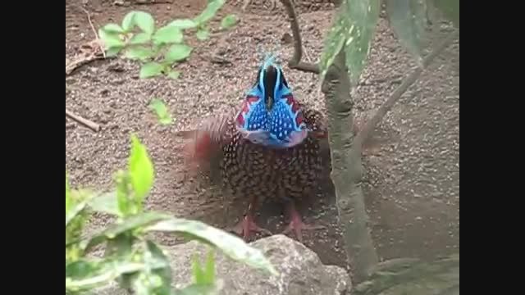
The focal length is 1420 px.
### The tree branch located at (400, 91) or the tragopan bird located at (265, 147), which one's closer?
the tree branch

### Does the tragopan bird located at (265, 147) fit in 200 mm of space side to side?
no

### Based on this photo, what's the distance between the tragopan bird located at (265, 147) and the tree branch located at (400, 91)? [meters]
about 0.706 m

